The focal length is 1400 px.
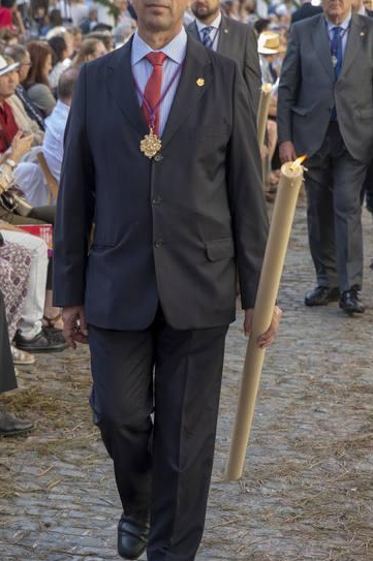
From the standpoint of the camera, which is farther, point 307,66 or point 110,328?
point 307,66

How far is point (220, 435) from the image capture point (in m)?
6.80

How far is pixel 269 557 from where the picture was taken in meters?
5.28

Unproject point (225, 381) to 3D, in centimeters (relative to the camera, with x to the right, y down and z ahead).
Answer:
(22, 56, 783)

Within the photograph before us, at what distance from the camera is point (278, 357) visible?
8416 mm

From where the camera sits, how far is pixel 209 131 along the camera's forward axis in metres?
4.62

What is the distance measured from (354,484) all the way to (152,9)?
8.16ft

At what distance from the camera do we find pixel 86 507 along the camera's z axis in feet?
19.1

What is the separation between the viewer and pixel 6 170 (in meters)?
8.27

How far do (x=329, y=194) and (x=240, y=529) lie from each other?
4490mm

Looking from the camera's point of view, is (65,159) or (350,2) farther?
(350,2)

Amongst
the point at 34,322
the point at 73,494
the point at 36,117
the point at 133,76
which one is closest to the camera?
the point at 133,76

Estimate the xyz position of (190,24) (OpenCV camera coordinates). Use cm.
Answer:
(3, -181, 995)

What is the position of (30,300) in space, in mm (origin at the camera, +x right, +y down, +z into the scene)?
(-939, 118, 8435)

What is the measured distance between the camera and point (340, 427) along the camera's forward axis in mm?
6983

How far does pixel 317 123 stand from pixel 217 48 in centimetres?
83

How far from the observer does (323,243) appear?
984 centimetres

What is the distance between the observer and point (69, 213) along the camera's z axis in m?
4.80

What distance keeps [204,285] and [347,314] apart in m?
4.97

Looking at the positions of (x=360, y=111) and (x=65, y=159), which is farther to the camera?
(x=360, y=111)

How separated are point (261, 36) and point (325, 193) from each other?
263cm

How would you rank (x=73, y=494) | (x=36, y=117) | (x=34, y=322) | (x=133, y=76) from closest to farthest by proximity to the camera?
(x=133, y=76) → (x=73, y=494) → (x=34, y=322) → (x=36, y=117)

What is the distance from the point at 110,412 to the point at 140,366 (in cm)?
19
